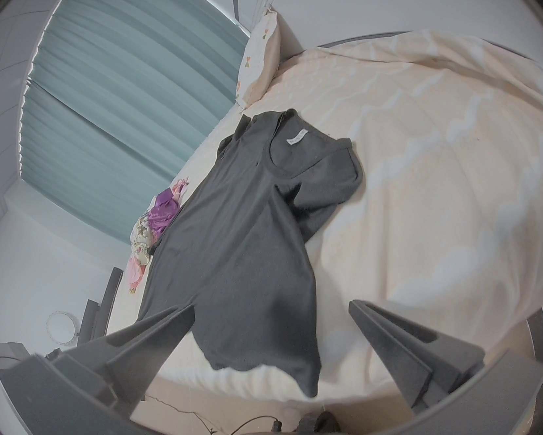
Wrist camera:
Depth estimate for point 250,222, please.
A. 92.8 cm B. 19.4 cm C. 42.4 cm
B

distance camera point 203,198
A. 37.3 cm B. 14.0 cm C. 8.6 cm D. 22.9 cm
A

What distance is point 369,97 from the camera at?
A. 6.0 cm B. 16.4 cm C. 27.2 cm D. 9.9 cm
B

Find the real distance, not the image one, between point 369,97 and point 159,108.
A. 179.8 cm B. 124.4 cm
A

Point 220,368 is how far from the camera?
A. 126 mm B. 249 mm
A

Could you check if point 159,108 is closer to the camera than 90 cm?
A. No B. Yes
A

